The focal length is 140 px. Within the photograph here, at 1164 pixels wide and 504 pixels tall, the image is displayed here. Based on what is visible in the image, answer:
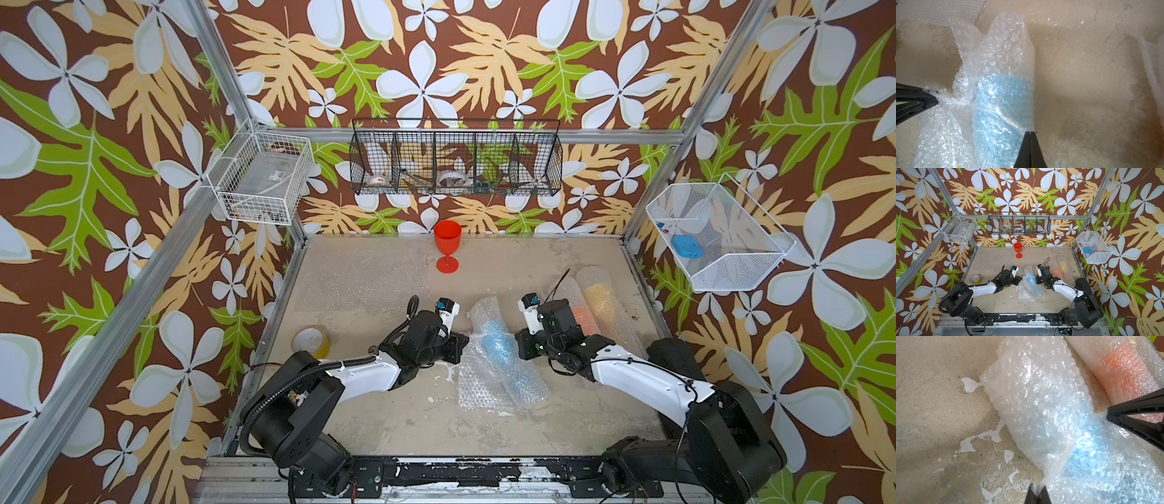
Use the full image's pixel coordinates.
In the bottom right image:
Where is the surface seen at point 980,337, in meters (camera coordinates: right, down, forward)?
(-0.075, -0.118, 0.214)

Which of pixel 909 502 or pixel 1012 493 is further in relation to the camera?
pixel 1012 493

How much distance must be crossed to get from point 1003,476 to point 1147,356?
0.389 m

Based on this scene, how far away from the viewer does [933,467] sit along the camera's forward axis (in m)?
0.142

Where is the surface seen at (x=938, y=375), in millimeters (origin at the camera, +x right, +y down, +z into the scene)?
(-107, -50, 170)

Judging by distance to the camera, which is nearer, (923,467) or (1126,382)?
(923,467)

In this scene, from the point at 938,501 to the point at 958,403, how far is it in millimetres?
93

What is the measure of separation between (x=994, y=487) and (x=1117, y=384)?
0.934 ft

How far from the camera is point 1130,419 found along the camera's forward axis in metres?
0.164

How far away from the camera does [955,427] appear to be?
0.161 meters

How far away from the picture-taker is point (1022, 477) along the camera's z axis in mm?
178

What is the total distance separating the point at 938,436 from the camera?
0.497 feet

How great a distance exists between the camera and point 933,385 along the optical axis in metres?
0.164

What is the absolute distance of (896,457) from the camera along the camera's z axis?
132 mm

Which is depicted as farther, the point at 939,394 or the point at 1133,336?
the point at 1133,336

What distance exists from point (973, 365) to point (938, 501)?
0.150 meters

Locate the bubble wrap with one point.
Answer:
(1032, 375)

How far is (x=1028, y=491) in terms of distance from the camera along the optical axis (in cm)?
8.8
